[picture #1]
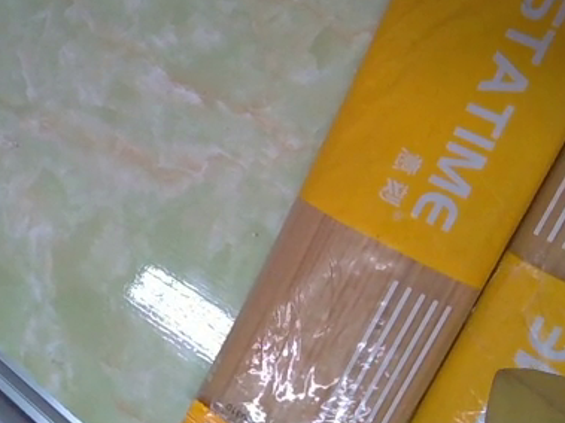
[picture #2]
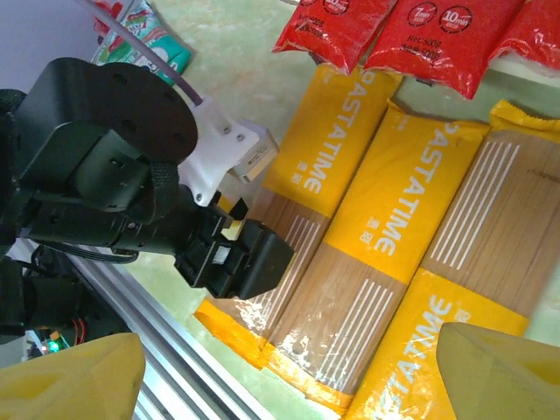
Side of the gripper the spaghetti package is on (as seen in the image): right
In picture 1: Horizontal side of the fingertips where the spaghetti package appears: right
